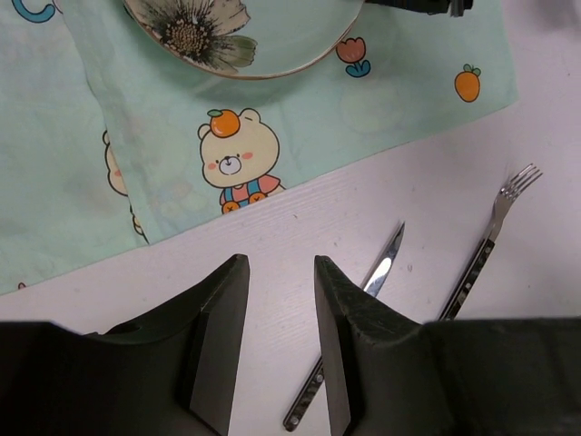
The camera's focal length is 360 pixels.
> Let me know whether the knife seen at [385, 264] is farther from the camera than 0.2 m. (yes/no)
Yes
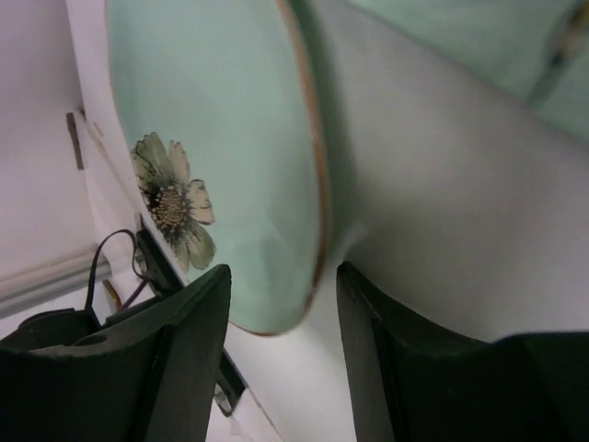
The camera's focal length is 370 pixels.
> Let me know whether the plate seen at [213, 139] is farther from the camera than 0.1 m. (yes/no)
Yes
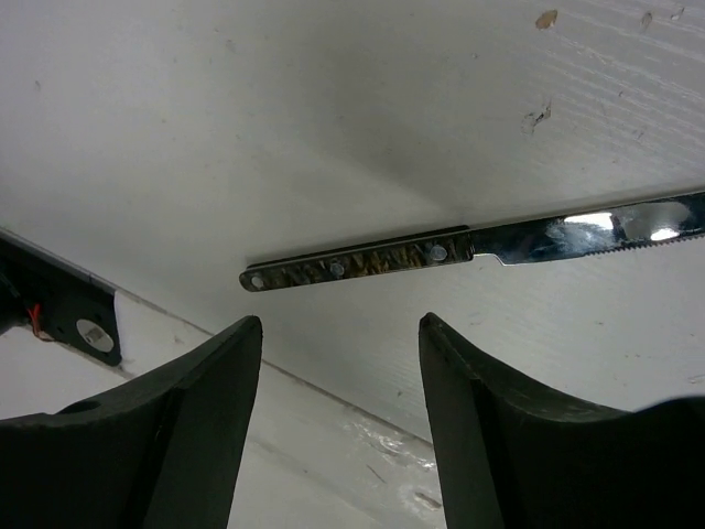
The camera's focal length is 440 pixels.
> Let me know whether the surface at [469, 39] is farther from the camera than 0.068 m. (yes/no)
Yes
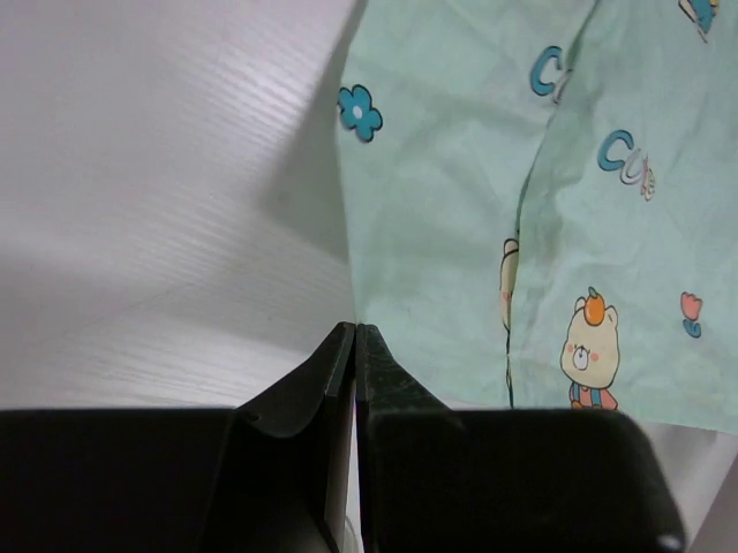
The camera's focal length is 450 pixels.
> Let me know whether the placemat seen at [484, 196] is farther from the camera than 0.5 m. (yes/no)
No
